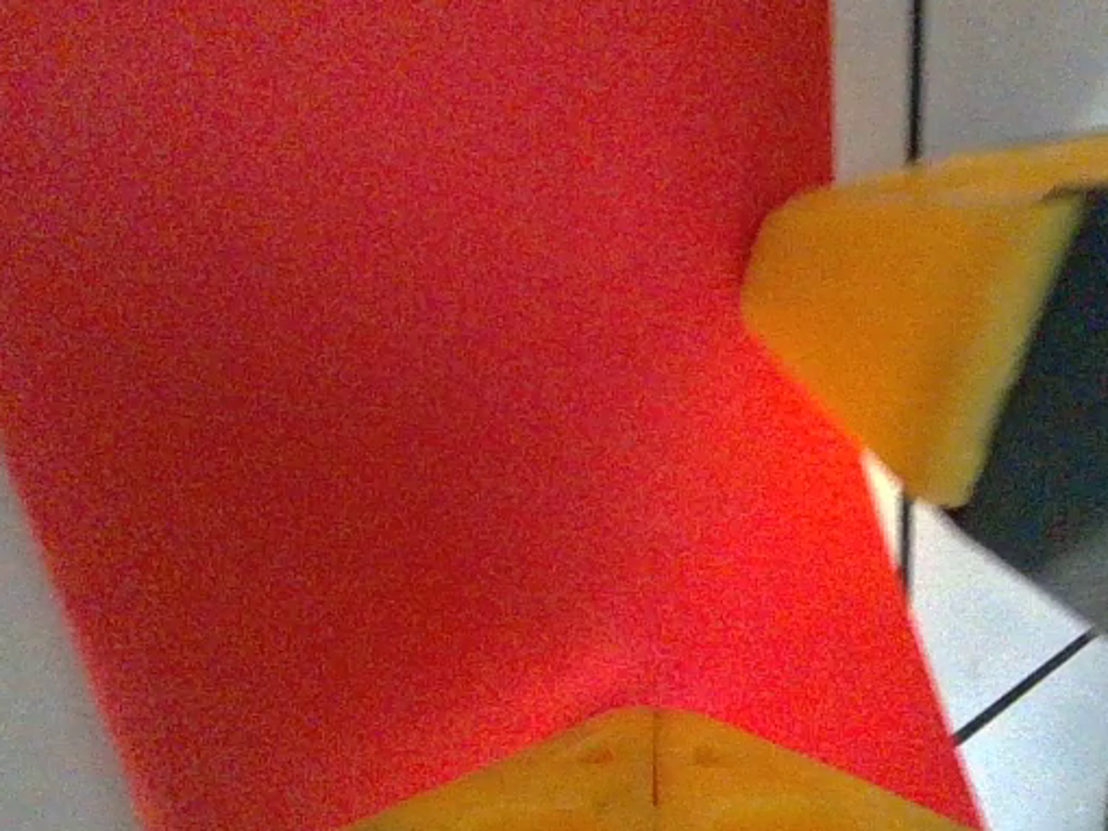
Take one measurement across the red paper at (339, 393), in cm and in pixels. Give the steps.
Actual span ≈ 7.8 cm
Opposite edges: (6, 449), (738, 327)
Span in pixels = √((738 − 6)² + (449 − 327)²) = 742 px
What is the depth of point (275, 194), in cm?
7.4
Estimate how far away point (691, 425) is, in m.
0.11
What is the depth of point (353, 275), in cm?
7.9
